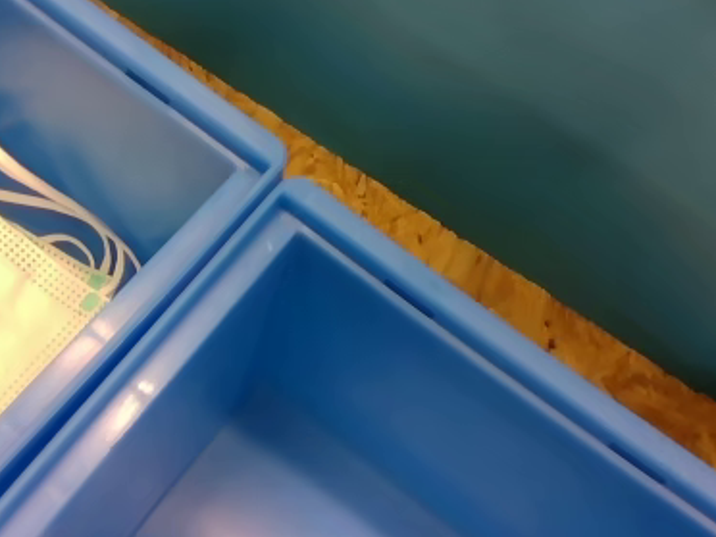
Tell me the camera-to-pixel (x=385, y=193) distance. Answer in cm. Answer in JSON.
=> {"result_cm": 50.2}
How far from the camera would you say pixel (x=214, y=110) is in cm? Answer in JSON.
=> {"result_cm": 29.7}
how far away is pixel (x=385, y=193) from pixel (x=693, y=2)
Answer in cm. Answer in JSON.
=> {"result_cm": 16.1}
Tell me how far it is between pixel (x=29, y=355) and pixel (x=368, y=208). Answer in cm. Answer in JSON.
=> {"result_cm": 16.7}
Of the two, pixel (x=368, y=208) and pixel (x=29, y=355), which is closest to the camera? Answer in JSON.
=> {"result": "pixel (x=29, y=355)"}
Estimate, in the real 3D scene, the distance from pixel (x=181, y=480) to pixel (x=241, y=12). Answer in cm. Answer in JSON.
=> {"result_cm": 21.3}
